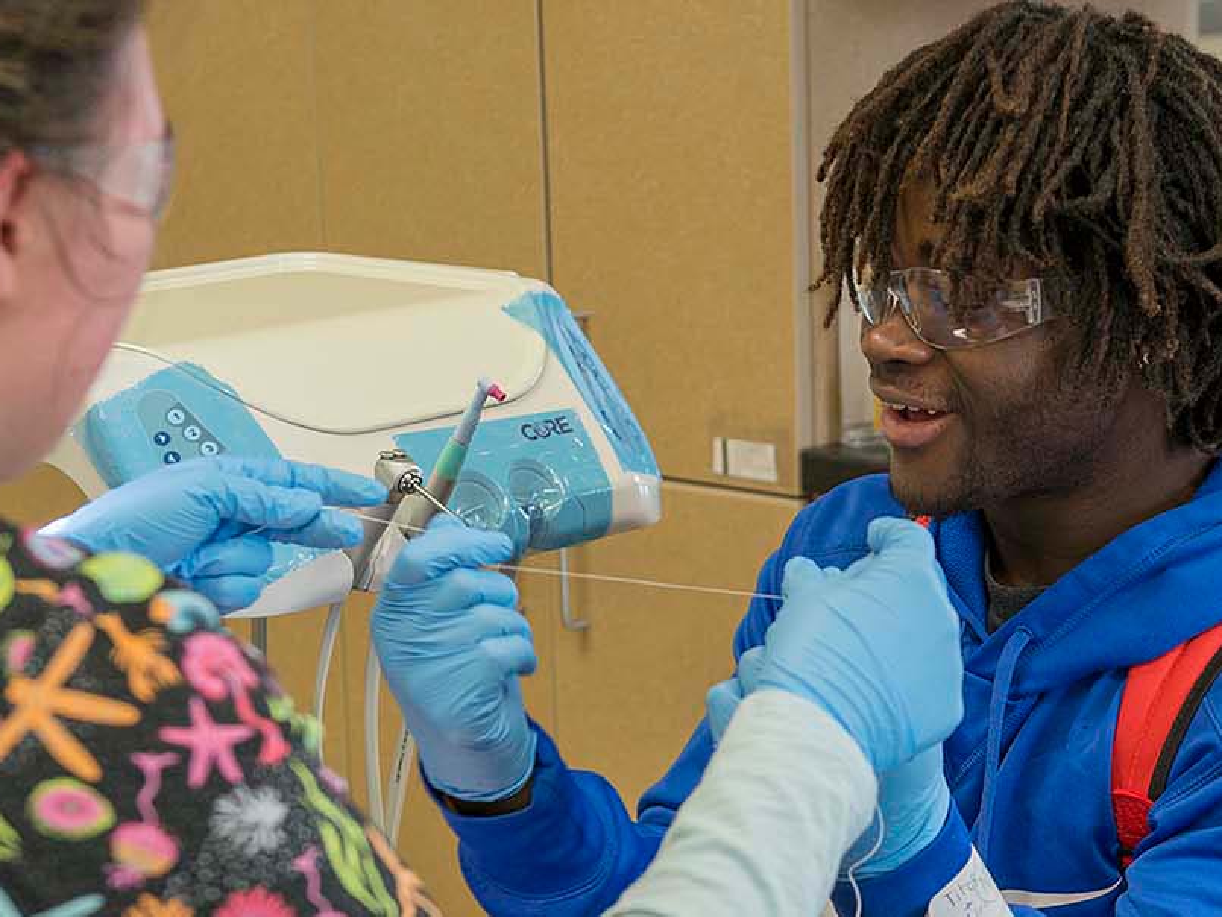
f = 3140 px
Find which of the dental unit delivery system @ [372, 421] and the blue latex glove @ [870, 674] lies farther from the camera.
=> The dental unit delivery system
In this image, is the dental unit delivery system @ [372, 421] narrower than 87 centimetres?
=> Yes
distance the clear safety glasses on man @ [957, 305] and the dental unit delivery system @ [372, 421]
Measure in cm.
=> 42 centimetres
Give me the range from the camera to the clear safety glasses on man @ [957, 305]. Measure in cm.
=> 189 centimetres
